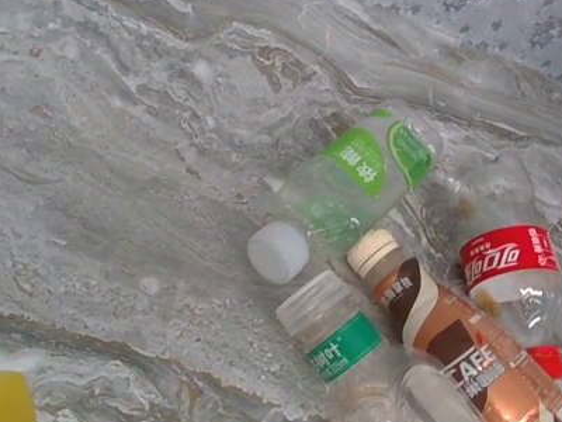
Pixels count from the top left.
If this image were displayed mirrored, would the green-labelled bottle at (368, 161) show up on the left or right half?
left

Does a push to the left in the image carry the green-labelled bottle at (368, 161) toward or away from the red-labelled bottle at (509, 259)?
away from

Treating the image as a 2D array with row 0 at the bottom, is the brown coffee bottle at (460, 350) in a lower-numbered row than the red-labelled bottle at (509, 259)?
yes

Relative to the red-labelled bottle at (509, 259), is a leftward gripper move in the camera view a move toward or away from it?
away from

